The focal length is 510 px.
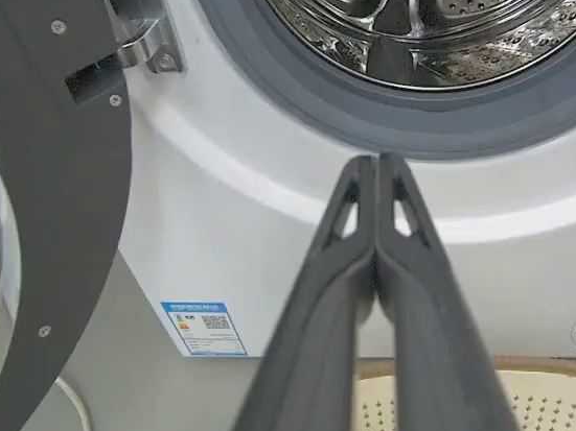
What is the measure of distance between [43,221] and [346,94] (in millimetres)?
233

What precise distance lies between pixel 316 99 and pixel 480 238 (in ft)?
0.621

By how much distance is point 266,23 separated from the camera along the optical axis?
369 millimetres

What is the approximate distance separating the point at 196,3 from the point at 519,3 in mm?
250

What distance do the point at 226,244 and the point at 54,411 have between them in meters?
0.355

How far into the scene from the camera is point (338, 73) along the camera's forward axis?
0.445m

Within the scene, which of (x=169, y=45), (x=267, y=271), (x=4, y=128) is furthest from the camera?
(x=267, y=271)

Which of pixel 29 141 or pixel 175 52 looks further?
pixel 175 52

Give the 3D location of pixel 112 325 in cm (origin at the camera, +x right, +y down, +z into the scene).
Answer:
(-22.9, 14.2, 75.8)

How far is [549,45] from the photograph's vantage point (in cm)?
37.4

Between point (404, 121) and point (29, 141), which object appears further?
point (404, 121)

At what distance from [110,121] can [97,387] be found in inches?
18.23

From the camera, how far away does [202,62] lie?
377 mm

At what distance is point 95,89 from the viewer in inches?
12.99

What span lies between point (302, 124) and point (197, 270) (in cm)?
20.2

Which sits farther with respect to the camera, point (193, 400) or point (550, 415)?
point (193, 400)

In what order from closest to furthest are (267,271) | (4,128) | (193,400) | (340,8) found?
1. (4,128)
2. (340,8)
3. (267,271)
4. (193,400)

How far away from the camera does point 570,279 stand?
44.9 centimetres

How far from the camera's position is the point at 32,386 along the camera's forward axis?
15.00 inches

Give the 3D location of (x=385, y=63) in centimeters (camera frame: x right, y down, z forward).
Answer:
(8.6, -13.9, 44.7)

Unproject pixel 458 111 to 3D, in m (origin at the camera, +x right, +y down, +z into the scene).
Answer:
(0.142, -0.087, 0.410)

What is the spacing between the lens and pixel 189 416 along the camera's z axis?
2.123ft

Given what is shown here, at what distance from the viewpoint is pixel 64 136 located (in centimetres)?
32.2
